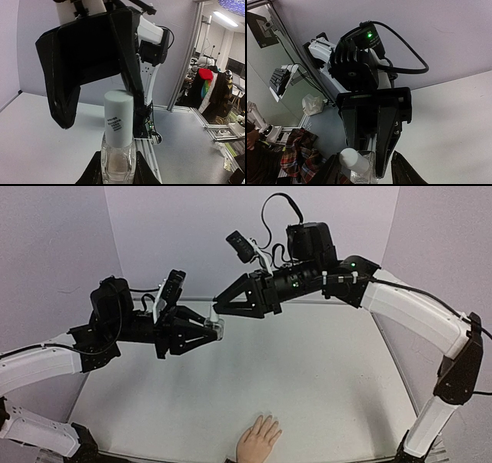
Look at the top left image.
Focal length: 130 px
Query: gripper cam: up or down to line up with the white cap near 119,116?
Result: Shift up.
